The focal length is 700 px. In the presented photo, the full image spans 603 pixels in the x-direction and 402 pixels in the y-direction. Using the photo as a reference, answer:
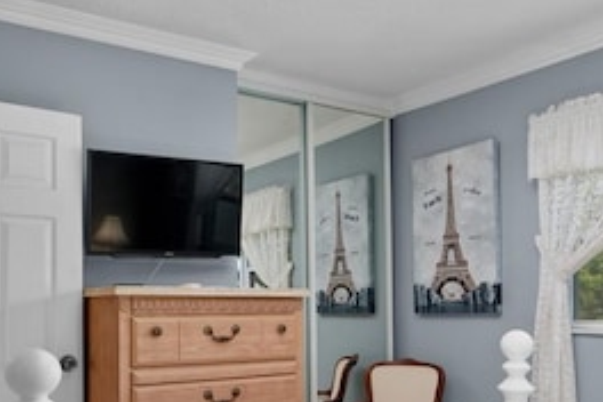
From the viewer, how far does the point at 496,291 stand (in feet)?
12.5

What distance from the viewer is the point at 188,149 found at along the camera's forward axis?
3541 mm

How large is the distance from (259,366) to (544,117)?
1912 mm

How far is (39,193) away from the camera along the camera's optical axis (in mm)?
2848

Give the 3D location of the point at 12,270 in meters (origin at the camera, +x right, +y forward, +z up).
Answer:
(-1.13, 2.72, -0.28)

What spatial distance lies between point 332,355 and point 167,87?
189 cm

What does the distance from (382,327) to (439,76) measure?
5.14ft

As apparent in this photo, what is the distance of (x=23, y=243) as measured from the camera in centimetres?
277

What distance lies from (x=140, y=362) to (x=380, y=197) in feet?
7.67

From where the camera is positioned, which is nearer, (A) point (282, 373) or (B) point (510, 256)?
(A) point (282, 373)

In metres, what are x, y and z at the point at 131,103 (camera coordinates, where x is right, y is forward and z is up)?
(-0.80, 3.40, 0.44)

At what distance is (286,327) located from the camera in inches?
120

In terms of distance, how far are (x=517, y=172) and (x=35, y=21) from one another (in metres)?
2.46

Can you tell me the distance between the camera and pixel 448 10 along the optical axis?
3.25 meters

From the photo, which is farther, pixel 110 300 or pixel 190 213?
pixel 190 213

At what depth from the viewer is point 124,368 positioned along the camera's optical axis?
259cm

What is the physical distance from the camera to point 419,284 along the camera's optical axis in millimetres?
4293

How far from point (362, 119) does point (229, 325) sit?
2132mm

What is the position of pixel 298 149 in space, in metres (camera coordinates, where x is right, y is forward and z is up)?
(-0.02, 4.38, 0.29)

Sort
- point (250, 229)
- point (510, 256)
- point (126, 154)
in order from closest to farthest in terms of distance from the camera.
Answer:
point (126, 154)
point (510, 256)
point (250, 229)

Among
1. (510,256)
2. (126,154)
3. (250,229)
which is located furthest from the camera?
(250,229)

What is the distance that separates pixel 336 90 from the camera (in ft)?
14.4
